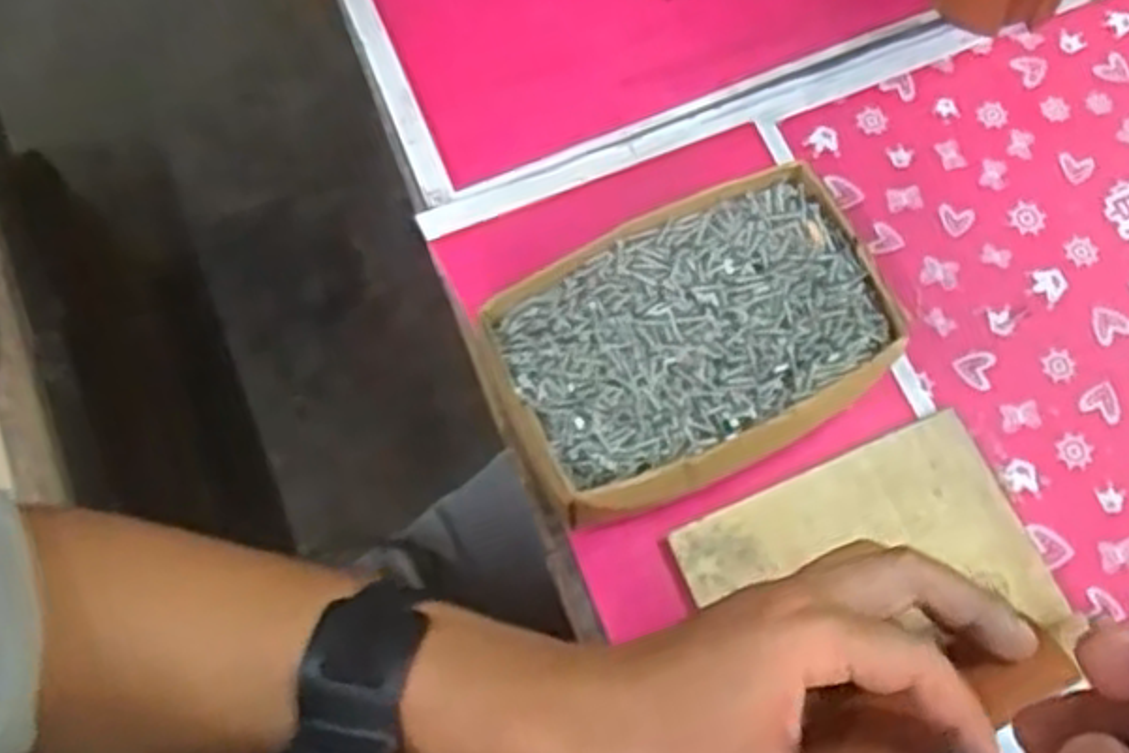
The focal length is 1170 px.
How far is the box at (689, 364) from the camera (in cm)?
53.8
